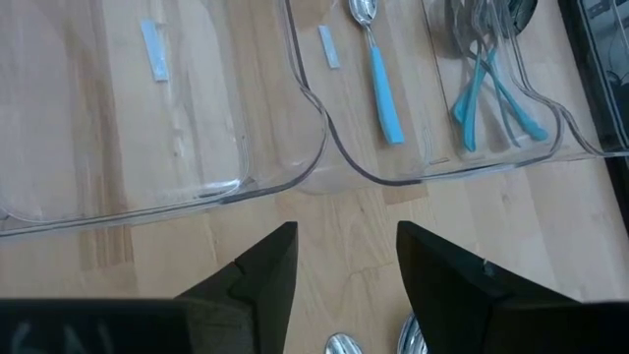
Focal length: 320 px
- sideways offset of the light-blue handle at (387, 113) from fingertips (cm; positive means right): +5.1
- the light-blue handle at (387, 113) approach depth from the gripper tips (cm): 18.5
